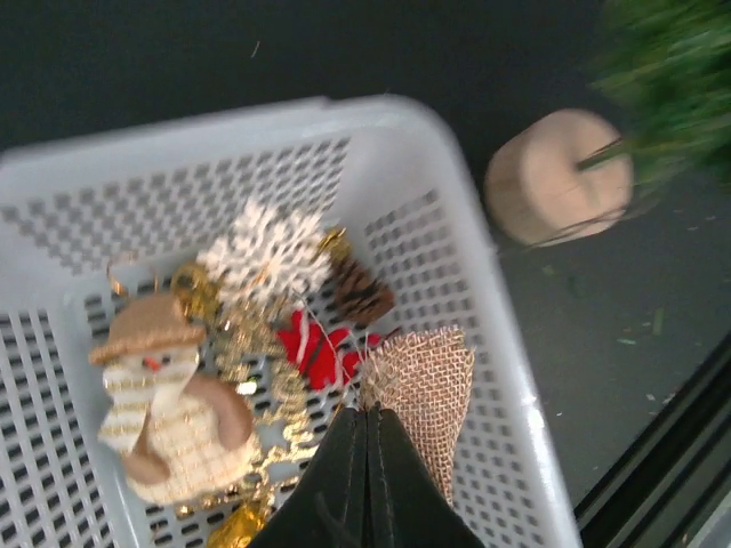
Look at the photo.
> how far away is the straw-coloured snowman at pixel (173,400) from the camera in this shot
25.8 centimeters.
> which one closer to camera, the pine cone at pixel (360,291) or the surface at (314,83)?
The pine cone at pixel (360,291).
> What's the front-to-back distance from the surface at (80,255) to the surface at (599,509), relative to the camera?
12.9 centimeters.
> For this image, determine the depth of the white snowflake at pixel (268,257).
28.1 centimeters.
> How much greater is the camera distance to the surface at (369,61) than to the surface at (540,436)?
11.3 centimeters.
